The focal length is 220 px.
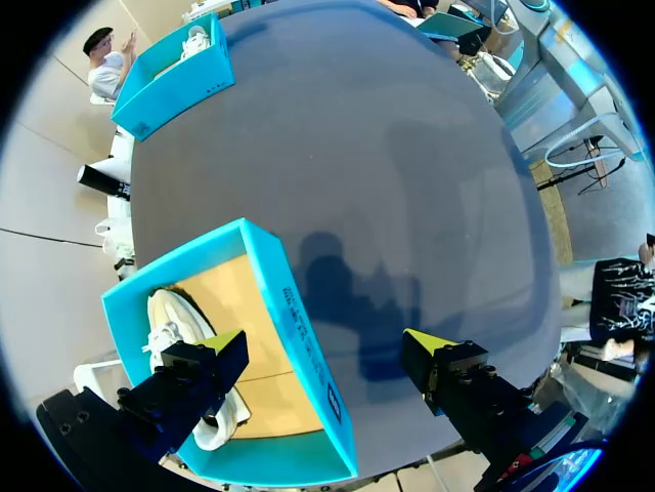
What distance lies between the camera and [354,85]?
367 mm

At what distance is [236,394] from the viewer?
0.305 meters

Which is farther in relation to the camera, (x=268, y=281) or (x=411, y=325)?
(x=411, y=325)

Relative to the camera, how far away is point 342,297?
33.3cm

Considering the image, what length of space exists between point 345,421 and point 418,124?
21.85 inches

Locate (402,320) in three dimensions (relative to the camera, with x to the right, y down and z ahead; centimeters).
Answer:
(12.7, 11.4, 32.8)

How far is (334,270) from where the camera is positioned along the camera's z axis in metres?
0.336

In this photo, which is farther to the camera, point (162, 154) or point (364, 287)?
point (162, 154)

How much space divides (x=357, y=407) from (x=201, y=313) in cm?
32.9

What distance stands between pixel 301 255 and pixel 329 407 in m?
0.226

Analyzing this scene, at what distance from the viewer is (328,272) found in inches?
13.23

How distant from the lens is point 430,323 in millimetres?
327

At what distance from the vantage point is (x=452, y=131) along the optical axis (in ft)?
1.169

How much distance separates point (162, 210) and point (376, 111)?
0.482 metres

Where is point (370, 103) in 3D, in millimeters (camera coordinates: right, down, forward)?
(93, -302, 363)

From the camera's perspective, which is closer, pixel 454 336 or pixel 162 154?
pixel 454 336

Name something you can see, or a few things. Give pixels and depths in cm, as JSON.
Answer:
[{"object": "shoe", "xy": [169, 319], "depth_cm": 26.3}]

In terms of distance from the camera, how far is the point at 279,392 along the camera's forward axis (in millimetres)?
316
